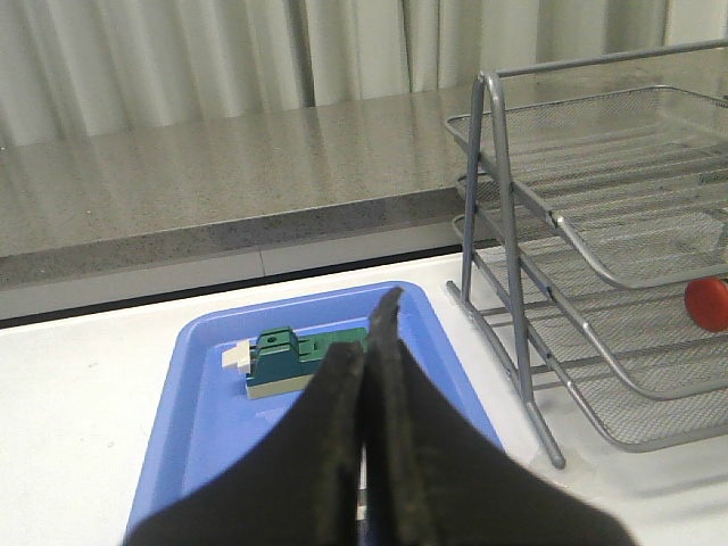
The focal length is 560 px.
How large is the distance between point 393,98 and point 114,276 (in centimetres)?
74.1

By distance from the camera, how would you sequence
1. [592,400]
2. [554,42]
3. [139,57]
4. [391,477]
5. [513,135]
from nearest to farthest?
[391,477], [592,400], [513,135], [139,57], [554,42]

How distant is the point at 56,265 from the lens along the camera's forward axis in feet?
2.215

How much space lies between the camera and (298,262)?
733 mm

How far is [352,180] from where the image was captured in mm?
772

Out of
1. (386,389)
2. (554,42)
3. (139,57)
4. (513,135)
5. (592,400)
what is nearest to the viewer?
(386,389)

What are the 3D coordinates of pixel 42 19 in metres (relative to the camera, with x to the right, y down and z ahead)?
(-0.638, -0.451, 1.112)

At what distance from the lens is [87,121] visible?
3.882ft

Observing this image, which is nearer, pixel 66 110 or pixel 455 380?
pixel 455 380

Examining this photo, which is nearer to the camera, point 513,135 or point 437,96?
point 513,135

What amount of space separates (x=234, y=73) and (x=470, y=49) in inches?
20.57

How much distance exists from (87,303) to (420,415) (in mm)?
724

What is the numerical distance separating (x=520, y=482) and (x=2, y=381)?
2.212 ft

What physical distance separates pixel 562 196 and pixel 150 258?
48.3 centimetres

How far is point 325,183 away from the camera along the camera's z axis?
76.9cm

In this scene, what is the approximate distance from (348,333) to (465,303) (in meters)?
0.140

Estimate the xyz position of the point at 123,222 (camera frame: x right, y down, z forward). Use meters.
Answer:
(-0.308, -0.032, 0.717)

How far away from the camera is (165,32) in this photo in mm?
1140

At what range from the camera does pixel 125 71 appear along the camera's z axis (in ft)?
3.859

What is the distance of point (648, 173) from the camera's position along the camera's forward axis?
1.648ft

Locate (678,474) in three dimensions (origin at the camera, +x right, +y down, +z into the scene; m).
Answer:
(0.227, 0.164, 0.406)

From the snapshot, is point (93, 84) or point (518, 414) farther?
point (93, 84)

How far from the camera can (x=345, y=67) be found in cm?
123.2
